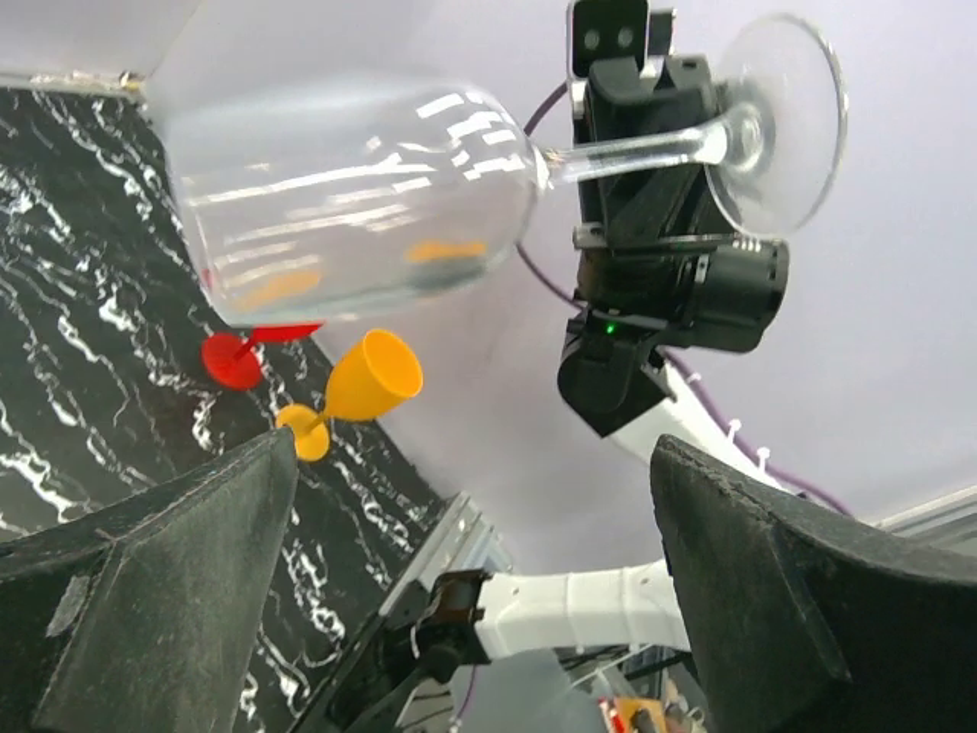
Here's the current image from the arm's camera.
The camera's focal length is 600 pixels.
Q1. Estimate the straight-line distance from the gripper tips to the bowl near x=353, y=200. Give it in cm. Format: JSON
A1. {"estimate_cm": 6.6}

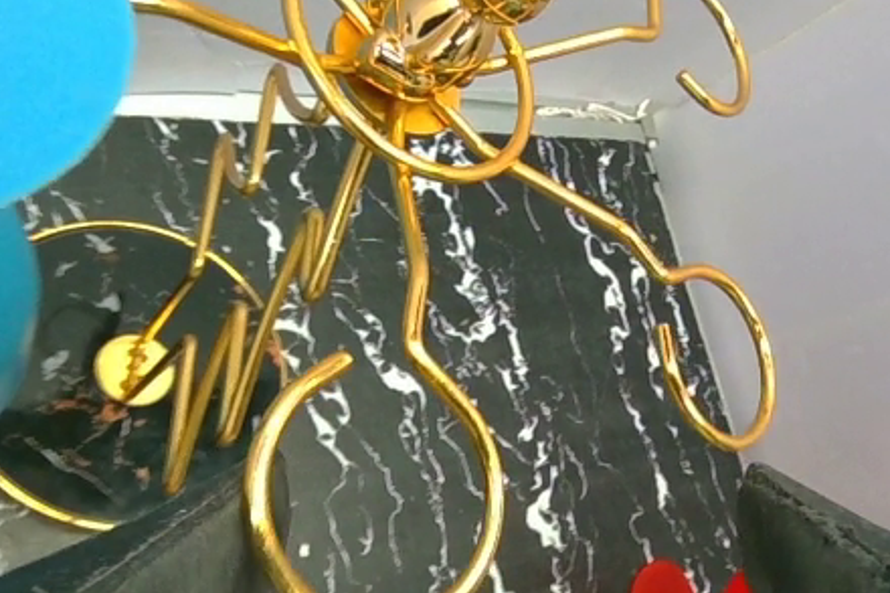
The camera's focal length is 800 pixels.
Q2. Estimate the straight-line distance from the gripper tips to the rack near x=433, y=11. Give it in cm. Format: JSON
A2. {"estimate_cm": 9.9}

